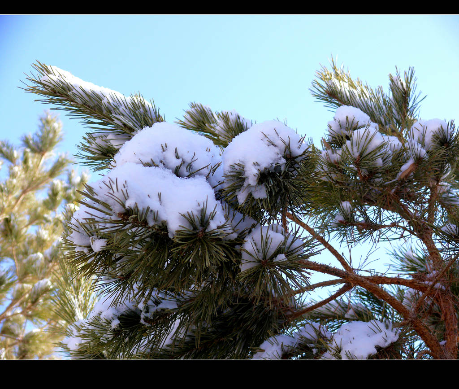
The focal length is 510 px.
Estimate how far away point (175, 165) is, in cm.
87.4
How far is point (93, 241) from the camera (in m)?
0.851
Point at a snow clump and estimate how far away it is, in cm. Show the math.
Pixel: (260, 155)
Opposite edges: (227, 185), (291, 128)
Apparent span = sqrt((291 - 227)^2 + (185 - 128)^2) = 86 px
True span ≈ 15.0 cm
Distance from the camera = focal length * true span / apparent span = 510 * 15.0 / 86 = 89.0 cm
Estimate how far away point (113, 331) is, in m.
1.106
